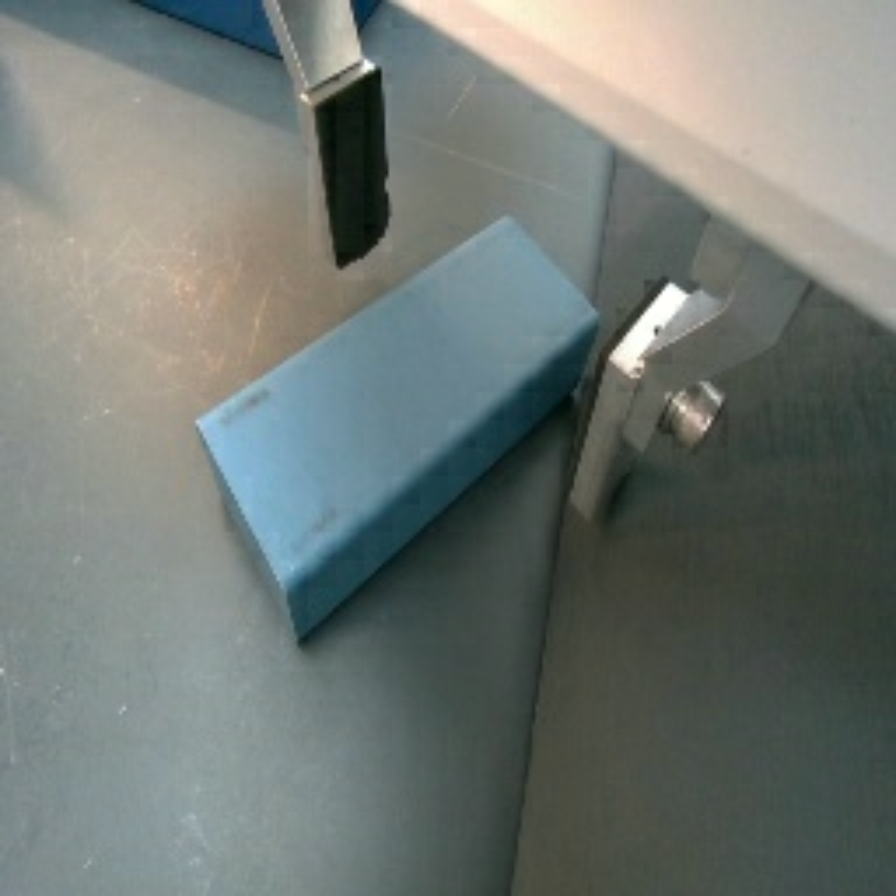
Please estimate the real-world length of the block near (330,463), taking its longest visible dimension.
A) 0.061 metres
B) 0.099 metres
B)
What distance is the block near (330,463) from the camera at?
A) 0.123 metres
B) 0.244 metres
A)
